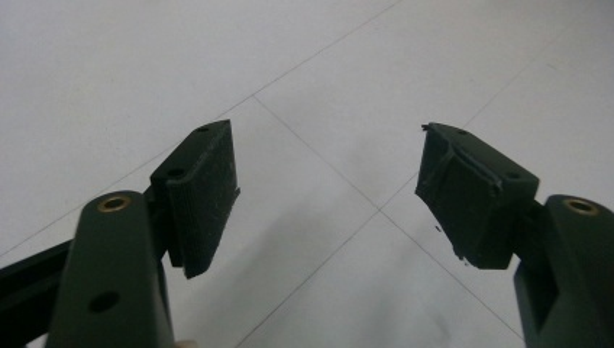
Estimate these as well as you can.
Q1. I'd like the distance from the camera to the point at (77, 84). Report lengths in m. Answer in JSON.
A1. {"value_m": 0.180}

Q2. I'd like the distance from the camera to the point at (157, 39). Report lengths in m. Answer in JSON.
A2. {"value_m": 0.199}

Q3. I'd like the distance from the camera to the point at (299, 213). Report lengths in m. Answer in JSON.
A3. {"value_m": 0.142}

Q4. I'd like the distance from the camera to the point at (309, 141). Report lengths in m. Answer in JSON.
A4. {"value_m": 0.161}

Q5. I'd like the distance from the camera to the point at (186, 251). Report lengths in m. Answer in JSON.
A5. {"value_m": 0.084}

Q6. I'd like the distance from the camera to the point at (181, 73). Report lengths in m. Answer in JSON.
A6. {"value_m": 0.184}

